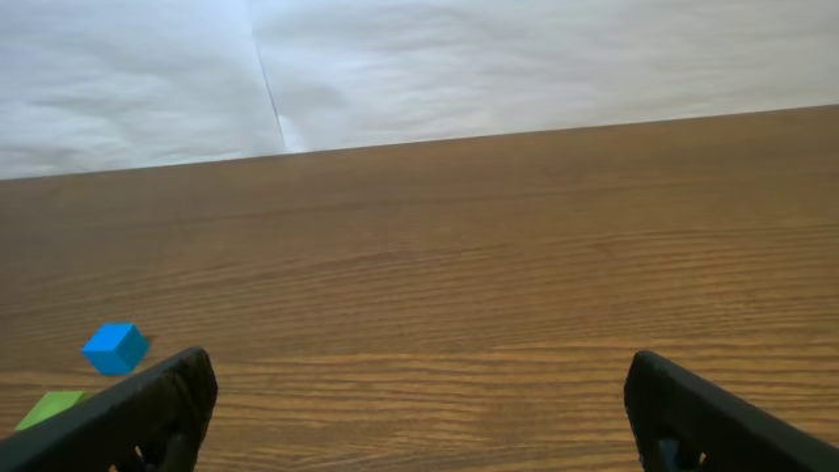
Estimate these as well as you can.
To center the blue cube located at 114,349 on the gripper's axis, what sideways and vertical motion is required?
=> The sideways and vertical offset from the gripper's axis to the blue cube located at 114,349 is 22.5 cm left and 14.4 cm down.
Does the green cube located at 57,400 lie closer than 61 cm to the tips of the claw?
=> Yes
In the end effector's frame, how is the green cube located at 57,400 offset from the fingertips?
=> In the end effector's frame, the offset from the fingertips to the green cube located at 57,400 is 23.4 cm left, 14.7 cm down and 11.5 cm forward.
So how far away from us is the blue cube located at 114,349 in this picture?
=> The distance from the camera to the blue cube located at 114,349 is 31.2 cm.
